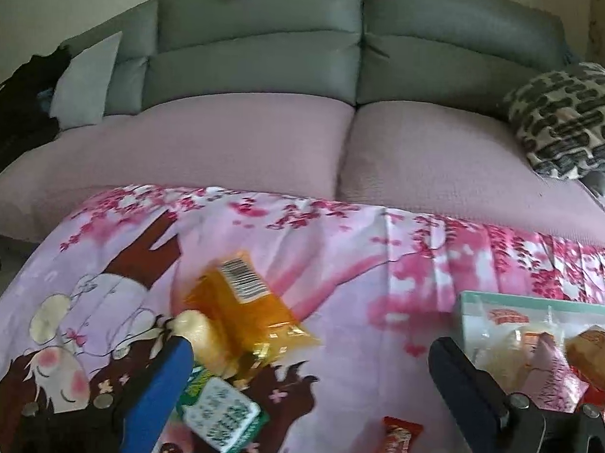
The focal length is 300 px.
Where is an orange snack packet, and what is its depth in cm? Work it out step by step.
Pixel: (231, 294)
Edge pixels: (216, 265), (275, 360)
Apparent size = sqrt((275 - 216)^2 + (360 - 265)^2) = 112 px
Real size: about 8.3 cm
Distance = focal length * real size / apparent size = 300 * 8.3 / 112 = 22.2 cm
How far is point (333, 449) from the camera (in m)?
0.163
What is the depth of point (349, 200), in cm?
41.7
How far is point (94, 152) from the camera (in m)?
0.563
